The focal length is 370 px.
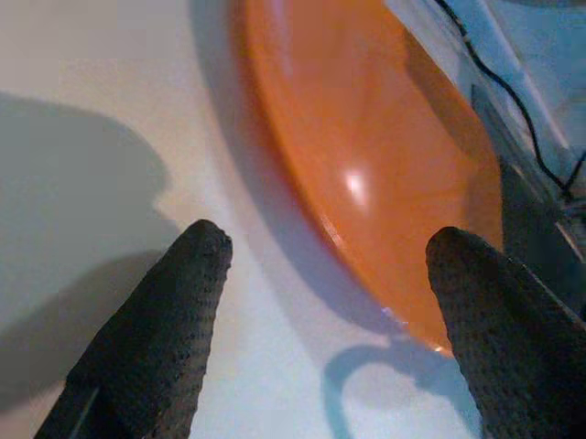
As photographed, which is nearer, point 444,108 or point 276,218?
point 276,218

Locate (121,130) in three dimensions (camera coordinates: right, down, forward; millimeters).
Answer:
(-52, -29, 110)

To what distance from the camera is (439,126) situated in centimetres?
25.8

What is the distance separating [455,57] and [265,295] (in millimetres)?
363

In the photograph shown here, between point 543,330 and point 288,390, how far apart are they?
0.087 m

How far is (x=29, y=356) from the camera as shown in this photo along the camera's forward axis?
8.1 cm

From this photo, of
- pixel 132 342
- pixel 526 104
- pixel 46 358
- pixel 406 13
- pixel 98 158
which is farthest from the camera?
pixel 526 104

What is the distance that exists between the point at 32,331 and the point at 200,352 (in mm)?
39

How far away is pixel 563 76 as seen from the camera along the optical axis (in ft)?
1.420

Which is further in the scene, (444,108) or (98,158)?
(444,108)

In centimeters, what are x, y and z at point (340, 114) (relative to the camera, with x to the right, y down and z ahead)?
(2.3, -5.8, 18.9)

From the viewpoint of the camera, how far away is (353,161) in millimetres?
186

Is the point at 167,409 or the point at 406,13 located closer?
the point at 167,409

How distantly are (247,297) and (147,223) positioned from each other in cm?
4.1

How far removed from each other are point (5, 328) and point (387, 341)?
0.141 meters

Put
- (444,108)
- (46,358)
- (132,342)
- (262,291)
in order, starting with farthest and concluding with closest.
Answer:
(444,108) → (262,291) → (46,358) → (132,342)

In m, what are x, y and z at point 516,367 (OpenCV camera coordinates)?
(0.039, 0.024, 0.065)

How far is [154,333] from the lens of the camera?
6.1cm

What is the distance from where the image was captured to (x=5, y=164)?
8.8 cm

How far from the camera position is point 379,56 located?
0.767ft

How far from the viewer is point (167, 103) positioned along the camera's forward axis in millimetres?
124

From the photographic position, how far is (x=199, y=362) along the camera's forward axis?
0.077 meters

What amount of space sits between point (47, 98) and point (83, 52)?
0.067ft
